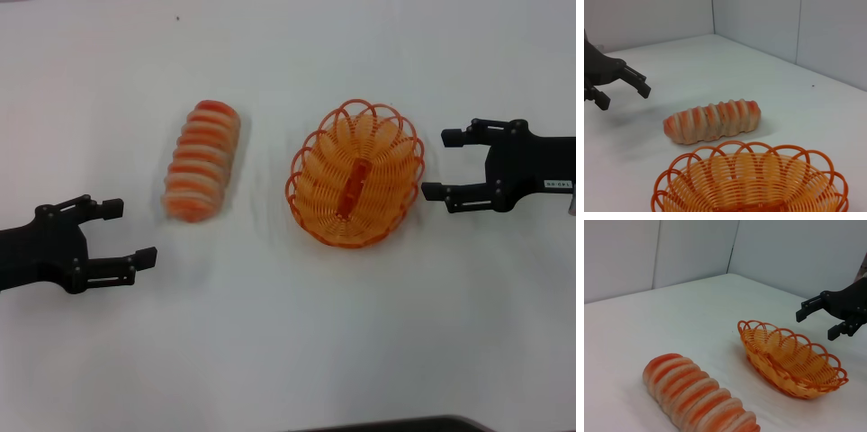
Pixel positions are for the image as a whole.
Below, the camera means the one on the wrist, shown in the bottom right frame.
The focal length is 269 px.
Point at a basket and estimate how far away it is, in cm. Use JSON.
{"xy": [791, 357], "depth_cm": 41.7}
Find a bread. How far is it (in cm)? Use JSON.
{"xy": [700, 398], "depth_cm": 25.7}
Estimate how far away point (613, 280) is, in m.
0.483
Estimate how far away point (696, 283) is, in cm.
70.0
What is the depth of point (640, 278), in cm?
53.8
